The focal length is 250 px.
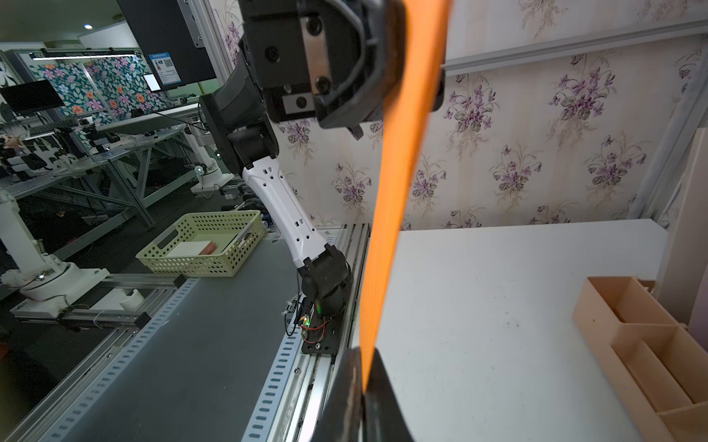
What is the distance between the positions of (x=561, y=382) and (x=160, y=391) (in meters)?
0.680

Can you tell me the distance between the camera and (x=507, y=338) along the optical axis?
0.439m

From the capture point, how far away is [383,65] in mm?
62

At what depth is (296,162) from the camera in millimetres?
747

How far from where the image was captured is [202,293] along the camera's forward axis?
0.656 m

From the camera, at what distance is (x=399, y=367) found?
0.428 meters

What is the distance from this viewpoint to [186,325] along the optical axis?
1.897 feet

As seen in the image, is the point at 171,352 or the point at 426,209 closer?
the point at 171,352

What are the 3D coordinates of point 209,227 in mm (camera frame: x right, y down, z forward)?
(-512, 27, 864)

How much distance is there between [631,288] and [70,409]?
0.995 metres

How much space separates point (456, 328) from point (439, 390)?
0.374ft

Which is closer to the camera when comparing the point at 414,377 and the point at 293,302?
the point at 414,377

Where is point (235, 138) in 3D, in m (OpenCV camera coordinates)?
(-0.201, -0.126, 0.414)

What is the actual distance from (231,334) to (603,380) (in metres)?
0.658

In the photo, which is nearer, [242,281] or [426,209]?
[242,281]

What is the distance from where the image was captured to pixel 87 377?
511 millimetres

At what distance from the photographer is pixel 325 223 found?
0.845 metres

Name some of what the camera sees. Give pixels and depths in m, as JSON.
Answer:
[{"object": "paper", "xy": [394, 214], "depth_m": 0.062}]
